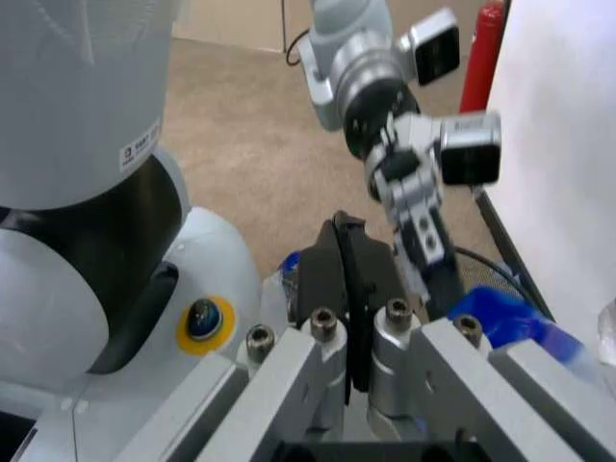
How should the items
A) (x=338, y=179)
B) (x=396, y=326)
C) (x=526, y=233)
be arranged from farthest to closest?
1. (x=338, y=179)
2. (x=526, y=233)
3. (x=396, y=326)

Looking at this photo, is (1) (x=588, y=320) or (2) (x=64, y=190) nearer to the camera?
(2) (x=64, y=190)

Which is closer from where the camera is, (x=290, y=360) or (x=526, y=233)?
(x=290, y=360)

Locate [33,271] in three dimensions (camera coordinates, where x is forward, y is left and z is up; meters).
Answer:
(0.296, 0.263, -0.027)

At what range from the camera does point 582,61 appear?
0.611m

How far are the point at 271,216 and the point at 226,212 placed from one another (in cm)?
16.2

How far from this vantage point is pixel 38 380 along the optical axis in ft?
1.104

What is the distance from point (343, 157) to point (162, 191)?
927 millimetres

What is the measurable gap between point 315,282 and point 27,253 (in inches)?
13.23

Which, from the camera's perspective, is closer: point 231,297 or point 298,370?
point 298,370

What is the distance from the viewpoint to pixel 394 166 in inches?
8.59

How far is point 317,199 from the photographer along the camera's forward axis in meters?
1.090

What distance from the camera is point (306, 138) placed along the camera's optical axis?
1.400m

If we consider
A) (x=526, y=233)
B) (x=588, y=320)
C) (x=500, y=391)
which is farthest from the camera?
(x=526, y=233)

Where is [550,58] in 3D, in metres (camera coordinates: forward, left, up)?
(0.700, -0.550, 0.298)

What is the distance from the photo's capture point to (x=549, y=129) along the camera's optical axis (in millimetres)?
698

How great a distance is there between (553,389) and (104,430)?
0.445 m

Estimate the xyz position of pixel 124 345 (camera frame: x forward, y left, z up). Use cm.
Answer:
(41.9, 24.6, -11.3)

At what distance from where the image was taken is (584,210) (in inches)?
23.42

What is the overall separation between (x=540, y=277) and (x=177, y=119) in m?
1.584

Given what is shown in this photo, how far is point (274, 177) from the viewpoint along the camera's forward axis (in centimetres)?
120.2

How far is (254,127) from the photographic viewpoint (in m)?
1.510

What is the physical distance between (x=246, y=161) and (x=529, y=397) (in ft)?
4.226
